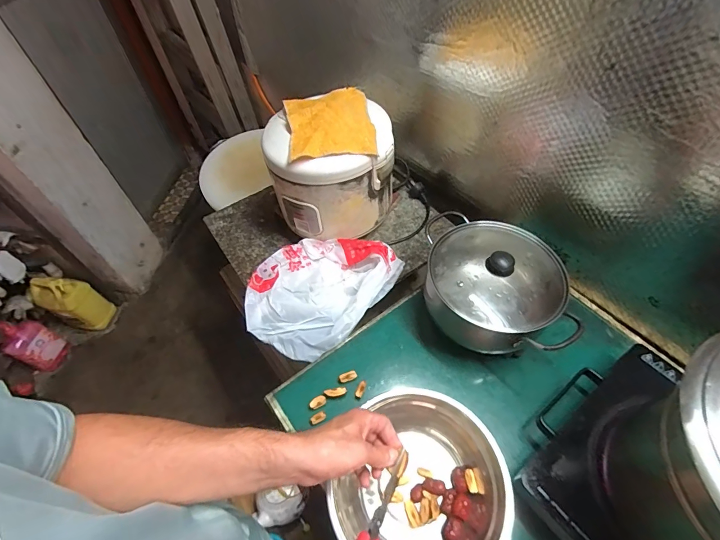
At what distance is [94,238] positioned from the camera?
4.718 ft

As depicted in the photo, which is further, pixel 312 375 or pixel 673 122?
pixel 312 375

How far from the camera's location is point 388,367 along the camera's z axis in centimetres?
64.0

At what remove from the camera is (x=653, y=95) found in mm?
475

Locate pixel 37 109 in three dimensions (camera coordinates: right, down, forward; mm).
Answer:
(-1028, -511, 1164)

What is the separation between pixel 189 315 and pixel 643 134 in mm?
1772

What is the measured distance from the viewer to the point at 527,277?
1.907ft

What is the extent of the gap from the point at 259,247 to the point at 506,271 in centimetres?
55.4

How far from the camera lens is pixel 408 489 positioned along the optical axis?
20.64 inches

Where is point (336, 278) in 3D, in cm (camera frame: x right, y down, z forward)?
(-5.0, 1.7, 75.6)

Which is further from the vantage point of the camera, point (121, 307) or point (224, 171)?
point (121, 307)

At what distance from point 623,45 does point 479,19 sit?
0.813 ft

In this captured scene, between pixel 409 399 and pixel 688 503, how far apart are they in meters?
0.306

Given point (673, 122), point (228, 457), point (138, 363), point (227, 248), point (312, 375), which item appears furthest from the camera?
point (138, 363)

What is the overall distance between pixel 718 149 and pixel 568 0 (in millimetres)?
273

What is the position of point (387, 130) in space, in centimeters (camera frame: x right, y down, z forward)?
(5.3, -26.9, 70.3)

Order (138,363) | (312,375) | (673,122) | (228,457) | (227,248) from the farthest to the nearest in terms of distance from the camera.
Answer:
(138,363), (227,248), (312,375), (673,122), (228,457)

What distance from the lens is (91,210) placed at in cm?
140.6

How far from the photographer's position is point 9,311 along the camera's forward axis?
159.6 cm

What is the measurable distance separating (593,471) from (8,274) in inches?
76.20

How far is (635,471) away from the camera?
0.489m

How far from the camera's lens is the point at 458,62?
68.2 cm

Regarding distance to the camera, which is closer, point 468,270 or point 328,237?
point 468,270
